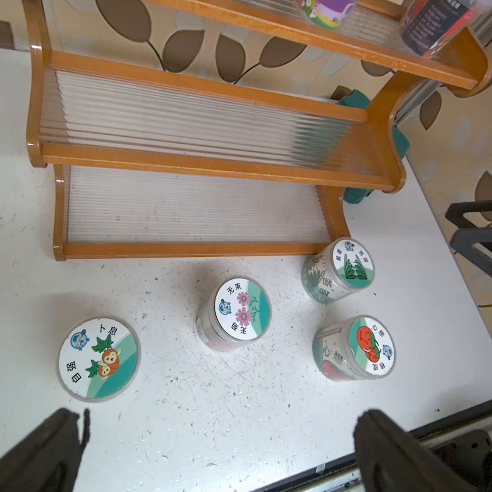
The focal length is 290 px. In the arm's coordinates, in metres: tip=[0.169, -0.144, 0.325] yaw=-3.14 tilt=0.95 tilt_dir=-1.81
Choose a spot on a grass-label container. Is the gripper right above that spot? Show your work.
Grass-label container: pixel (352, 265)
Going straight down, the gripper lands at: (139, 411)
Error right in the image: about 0.293 m
Error up in the image: about 0.192 m
Image right, in the arm's axes = (cos(yaw), sin(yaw)) = (cos(-3.14), sin(-3.14)) = (-1.000, -0.002)
Image up, in the arm's axes = (-sin(yaw), cos(yaw)) = (0.002, -1.000)
Move = error right * image right + error up * image up = 0.293 * (-1.000, -0.002) + 0.192 * (0.002, -1.000) = (-0.293, -0.193) m
Target = tip + move = (0.169, -0.144) + (-0.293, -0.193) = (-0.124, -0.337) m
Distance to move = sqrt((-0.293)^2 + (-0.193)^2) = 0.351 m
Lined up (within 0.02 m)? 0.351 >= 0.02, so no
